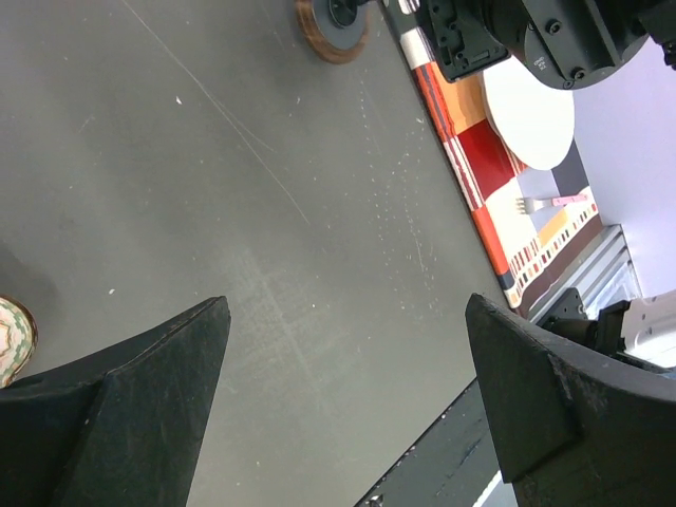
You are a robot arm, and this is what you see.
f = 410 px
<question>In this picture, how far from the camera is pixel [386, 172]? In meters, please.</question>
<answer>~0.451 m</answer>
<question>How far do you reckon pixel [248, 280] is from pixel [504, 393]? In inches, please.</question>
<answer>~10.7 in</answer>
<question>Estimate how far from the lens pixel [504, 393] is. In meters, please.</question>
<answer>~0.113 m</answer>
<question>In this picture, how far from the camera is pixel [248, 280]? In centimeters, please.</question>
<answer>~35.5 cm</answer>
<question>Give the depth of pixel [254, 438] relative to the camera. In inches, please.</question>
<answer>~13.6 in</answer>
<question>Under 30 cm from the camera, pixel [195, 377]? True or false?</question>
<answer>true</answer>
